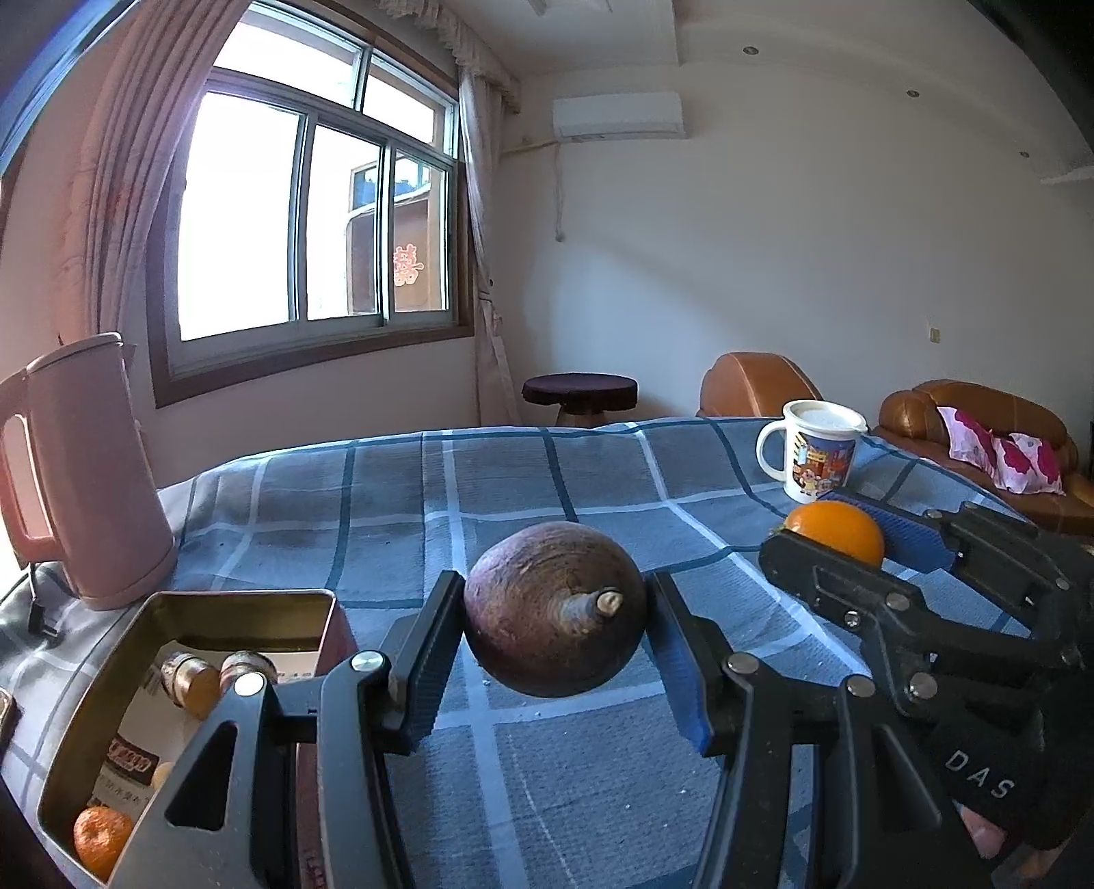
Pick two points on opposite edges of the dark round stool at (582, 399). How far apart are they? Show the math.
True size ~ 59.9 cm
Endpoints: (523, 397), (637, 402)
Apparent size = sqrt((637 - 523)**2 + (402 - 397)**2) = 114 px
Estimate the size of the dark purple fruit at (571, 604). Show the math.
True size ~ 4.7 cm
Endpoints: (467, 639), (641, 581)
Apparent size = sqrt((641 - 467)**2 + (639 - 581)**2) = 183 px
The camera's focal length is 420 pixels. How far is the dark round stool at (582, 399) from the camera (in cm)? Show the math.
Distance = focal length * true size / apparent size = 420 * 59.9 / 114 = 220.7 cm
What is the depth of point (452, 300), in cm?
223.1
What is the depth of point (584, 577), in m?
0.097
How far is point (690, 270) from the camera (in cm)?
219.1
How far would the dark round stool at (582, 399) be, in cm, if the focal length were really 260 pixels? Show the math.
Distance = focal length * true size / apparent size = 260 * 59.9 / 114 = 136.6 cm
